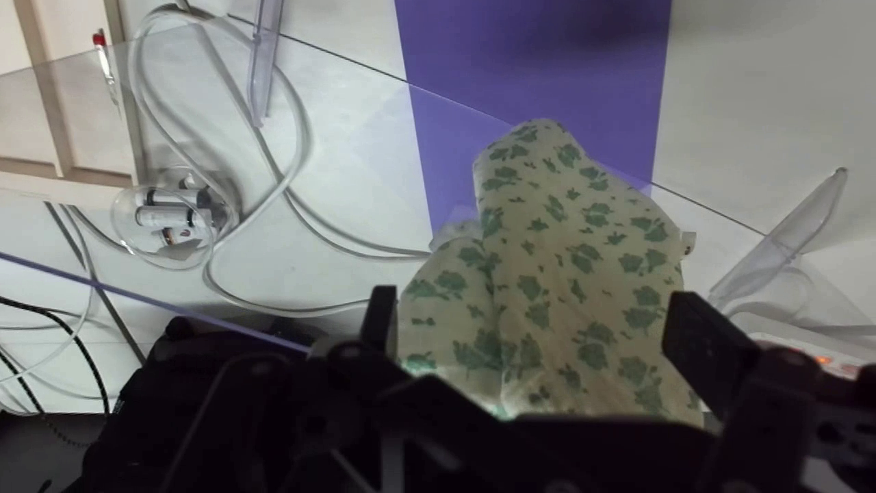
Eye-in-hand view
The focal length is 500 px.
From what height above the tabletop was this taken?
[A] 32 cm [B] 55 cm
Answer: [B]
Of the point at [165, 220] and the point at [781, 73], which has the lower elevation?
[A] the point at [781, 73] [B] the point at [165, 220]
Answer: [A]
